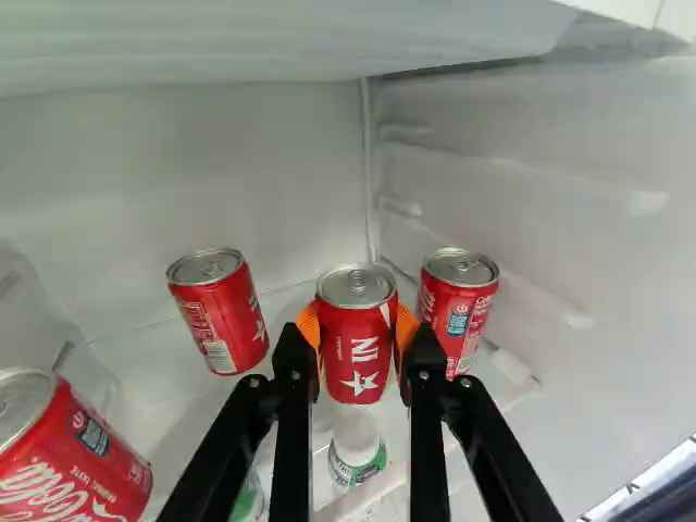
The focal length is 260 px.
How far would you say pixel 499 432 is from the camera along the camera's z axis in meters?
0.100

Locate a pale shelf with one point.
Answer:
[166, 405]

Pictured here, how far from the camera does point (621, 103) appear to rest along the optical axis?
5.17 inches

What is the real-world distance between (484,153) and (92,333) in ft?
1.454

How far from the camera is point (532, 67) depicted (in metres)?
0.161

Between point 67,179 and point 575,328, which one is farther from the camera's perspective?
point 67,179

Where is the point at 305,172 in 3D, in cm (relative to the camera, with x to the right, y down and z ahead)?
(-6.7, -12.4, 32.4)

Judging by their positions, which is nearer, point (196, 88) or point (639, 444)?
point (639, 444)

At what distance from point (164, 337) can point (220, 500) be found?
11.86 inches

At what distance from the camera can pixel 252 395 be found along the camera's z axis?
0.117 meters

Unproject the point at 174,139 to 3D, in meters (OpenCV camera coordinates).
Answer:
(-0.183, -0.132, 0.256)

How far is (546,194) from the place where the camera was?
0.177m

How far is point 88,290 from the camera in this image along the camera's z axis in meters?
0.272

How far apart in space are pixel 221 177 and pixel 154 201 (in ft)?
0.231

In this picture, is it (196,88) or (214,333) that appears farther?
(196,88)

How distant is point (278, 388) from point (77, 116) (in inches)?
11.76

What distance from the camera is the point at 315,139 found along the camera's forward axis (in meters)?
0.315

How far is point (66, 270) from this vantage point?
10.07 inches
